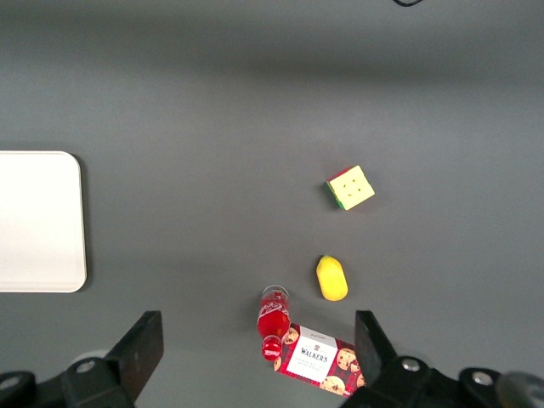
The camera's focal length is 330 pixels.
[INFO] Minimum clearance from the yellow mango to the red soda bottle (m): 0.059
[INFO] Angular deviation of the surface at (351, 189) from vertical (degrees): 88
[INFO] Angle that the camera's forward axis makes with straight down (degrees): 6
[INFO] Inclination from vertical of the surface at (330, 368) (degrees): 89
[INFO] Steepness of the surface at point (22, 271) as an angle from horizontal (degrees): 0
